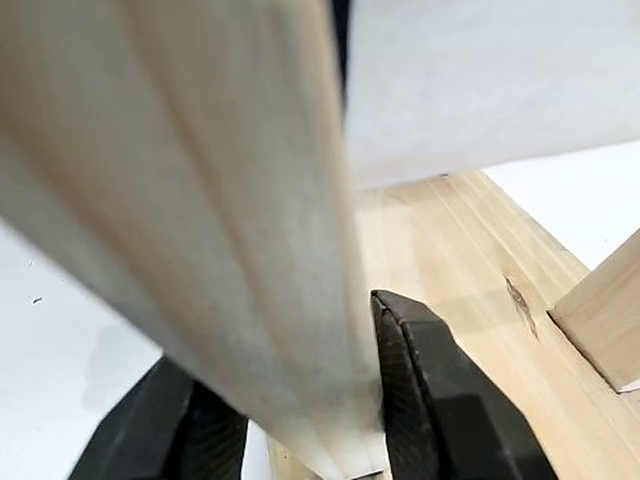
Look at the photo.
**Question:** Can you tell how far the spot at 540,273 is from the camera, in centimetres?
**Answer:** 20.1 centimetres

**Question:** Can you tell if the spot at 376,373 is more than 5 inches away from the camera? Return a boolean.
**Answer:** False

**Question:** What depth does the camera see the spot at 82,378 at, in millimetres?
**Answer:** 155 millimetres

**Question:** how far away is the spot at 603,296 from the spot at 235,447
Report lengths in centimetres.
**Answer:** 14.8 centimetres

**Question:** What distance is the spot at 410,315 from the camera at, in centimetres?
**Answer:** 7.5 centimetres

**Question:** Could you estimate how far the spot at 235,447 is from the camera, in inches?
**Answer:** 2.8 inches

